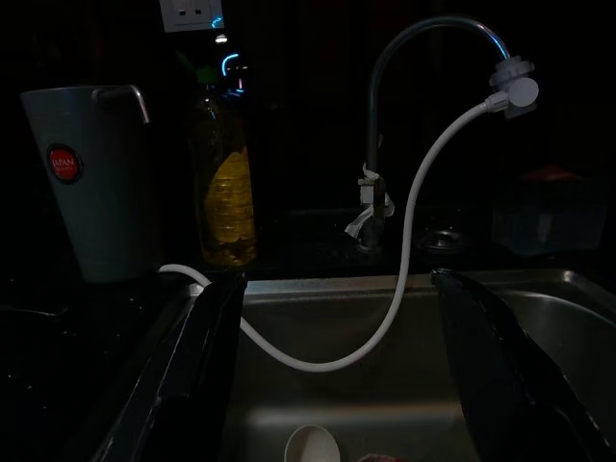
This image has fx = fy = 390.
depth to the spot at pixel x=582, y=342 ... 43.2 cm
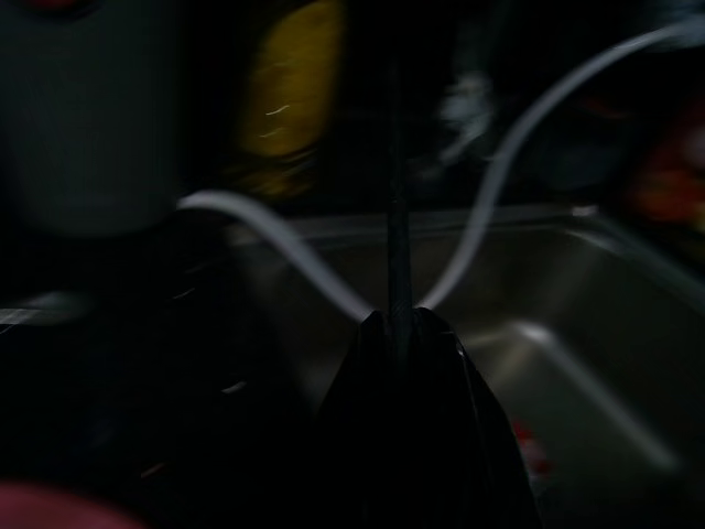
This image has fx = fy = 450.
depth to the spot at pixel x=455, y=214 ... 49.8 cm
